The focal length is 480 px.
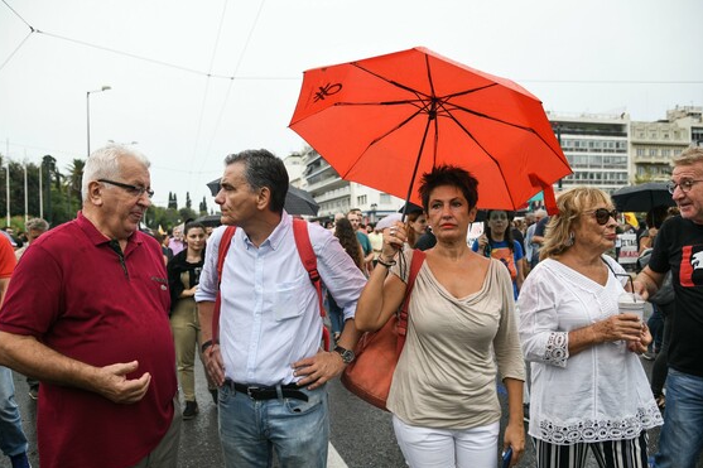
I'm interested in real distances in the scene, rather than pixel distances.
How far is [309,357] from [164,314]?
75cm

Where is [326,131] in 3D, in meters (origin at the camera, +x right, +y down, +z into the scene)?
(-0.14, -0.57, 2.71)

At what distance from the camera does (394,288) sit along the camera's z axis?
2.25 metres

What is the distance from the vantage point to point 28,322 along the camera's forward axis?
1838 millimetres

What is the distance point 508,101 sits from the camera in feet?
7.45

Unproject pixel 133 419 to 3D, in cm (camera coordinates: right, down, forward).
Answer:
(-94, 80, 206)

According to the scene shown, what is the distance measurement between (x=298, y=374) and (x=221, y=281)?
633 mm

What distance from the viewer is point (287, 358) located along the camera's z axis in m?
2.19

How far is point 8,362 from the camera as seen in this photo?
1852mm

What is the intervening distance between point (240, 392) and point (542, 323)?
5.09 feet

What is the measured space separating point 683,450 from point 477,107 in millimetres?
2156

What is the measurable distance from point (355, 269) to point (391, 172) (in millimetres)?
690

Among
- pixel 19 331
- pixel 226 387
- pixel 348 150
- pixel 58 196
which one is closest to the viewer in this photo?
pixel 19 331

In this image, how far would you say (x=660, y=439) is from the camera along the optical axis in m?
2.75

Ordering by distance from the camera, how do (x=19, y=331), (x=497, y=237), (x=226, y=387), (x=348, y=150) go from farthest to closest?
(x=497, y=237), (x=348, y=150), (x=226, y=387), (x=19, y=331)

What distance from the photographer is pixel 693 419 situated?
8.55ft

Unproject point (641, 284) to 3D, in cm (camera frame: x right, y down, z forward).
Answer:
(182, 32, 302)

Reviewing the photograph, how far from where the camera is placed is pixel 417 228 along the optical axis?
674cm

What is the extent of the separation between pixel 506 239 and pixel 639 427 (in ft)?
12.9

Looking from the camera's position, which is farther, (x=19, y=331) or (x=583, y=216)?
(x=583, y=216)

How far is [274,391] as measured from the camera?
216 cm

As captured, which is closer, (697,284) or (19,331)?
(19,331)
